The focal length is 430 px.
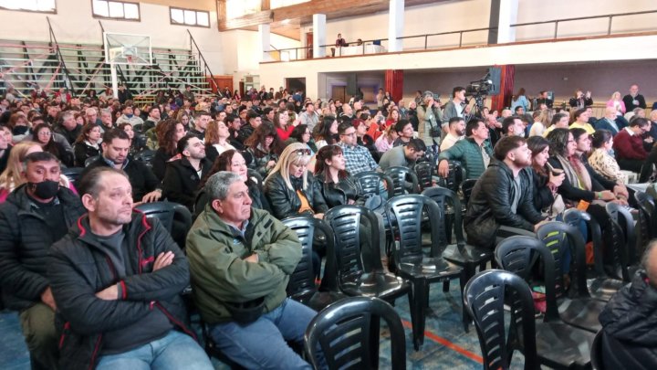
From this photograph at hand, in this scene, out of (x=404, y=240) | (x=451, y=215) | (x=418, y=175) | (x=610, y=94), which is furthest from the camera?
(x=610, y=94)

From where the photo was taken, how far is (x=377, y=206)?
12.8 feet

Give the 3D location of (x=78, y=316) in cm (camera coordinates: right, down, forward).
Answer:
(-96, 51, 164)

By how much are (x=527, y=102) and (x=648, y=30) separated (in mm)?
3358

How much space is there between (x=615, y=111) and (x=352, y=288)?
262 inches

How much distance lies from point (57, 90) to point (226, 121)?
12069mm

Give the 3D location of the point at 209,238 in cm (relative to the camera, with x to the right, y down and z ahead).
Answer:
(-57, 26, 203)

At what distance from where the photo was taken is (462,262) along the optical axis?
298 centimetres

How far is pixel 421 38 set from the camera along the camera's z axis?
16.2 meters

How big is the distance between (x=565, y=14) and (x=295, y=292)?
13.5 metres

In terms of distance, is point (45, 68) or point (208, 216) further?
point (45, 68)

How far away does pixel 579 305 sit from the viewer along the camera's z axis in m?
2.48

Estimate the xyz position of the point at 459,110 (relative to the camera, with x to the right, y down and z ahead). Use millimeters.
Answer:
(2244, -1282, 7293)

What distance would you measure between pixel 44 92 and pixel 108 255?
15.9 metres

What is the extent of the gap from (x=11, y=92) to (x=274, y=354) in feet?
52.5

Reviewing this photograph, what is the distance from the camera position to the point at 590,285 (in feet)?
9.12

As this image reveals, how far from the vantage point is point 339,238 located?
2.84 metres

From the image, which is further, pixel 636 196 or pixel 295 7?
pixel 295 7

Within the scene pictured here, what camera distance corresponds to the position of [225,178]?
2135 mm

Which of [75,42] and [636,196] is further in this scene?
[75,42]

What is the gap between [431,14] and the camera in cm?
1569

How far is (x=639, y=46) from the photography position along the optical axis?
8.82m

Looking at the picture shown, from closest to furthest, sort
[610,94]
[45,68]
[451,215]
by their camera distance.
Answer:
[451,215], [610,94], [45,68]
